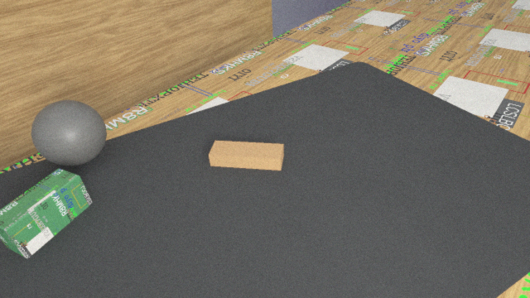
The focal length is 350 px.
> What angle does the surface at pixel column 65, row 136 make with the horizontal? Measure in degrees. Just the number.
64
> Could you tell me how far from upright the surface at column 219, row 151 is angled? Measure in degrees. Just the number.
89
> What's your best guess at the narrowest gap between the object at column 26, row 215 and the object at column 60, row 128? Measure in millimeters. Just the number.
22
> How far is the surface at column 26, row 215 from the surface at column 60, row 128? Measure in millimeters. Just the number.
77
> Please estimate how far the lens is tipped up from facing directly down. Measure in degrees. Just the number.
53
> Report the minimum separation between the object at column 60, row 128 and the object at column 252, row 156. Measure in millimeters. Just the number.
94
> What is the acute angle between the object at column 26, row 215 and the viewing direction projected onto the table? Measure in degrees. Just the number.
28
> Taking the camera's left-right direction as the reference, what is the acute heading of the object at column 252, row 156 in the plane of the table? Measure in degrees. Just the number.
9
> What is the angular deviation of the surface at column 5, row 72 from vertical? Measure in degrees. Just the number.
0
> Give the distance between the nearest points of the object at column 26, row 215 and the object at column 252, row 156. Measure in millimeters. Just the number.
96
